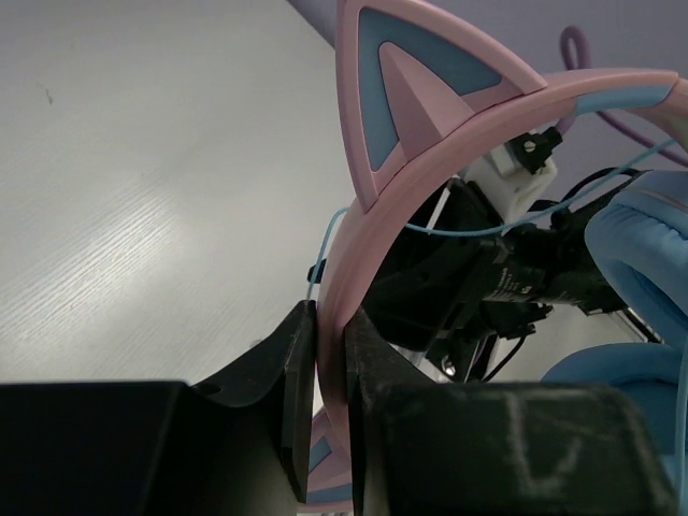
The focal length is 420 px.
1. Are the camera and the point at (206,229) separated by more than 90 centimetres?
no
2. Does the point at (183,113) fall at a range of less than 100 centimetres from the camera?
yes
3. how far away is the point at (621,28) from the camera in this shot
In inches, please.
about 21.7 inches
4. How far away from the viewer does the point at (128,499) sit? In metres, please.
about 0.031 metres
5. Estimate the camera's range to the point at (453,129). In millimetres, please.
about 103 millimetres
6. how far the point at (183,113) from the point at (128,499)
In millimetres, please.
about 582 millimetres
